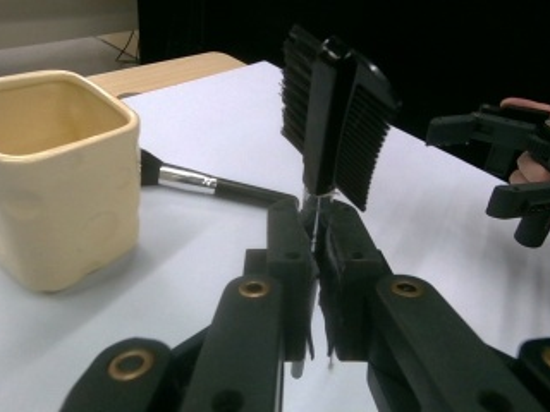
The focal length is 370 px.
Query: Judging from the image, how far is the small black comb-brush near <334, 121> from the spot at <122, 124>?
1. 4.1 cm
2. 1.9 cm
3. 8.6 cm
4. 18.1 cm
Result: 4
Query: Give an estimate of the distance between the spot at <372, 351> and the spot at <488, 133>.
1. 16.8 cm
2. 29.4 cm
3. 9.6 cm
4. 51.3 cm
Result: 2
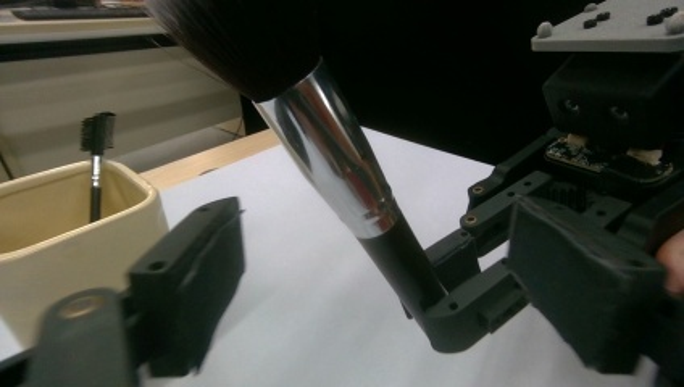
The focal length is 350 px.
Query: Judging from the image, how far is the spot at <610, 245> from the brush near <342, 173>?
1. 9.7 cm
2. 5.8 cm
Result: 2
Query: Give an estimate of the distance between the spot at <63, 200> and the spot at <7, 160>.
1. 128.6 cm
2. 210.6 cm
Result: 1
